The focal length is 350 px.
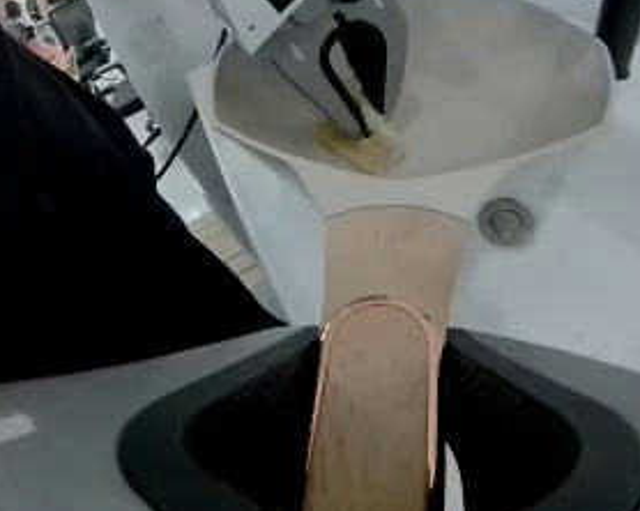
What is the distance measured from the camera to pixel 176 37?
1.416ft

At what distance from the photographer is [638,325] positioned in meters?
0.21

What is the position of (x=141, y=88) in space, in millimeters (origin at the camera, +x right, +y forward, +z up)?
(-283, 475, 238)

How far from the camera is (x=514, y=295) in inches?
10.50

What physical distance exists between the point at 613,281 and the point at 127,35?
63.9 centimetres

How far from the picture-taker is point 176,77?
0.47 meters

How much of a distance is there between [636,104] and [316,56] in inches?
11.32

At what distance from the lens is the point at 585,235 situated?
0.24 metres

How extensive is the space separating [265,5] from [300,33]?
0.05m

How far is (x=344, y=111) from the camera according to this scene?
0.24 meters

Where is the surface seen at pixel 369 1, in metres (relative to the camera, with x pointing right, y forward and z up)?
(0.027, 0.183, 0.163)

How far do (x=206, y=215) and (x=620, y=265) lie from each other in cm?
153.4

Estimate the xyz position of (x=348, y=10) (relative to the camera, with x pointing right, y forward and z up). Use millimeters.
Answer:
(13, 184, 154)

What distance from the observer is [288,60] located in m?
0.20

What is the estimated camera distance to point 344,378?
3.99 inches

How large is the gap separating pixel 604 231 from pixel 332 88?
9.97 inches

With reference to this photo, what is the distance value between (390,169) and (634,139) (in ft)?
0.72

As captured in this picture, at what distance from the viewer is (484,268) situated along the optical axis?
29.1 centimetres
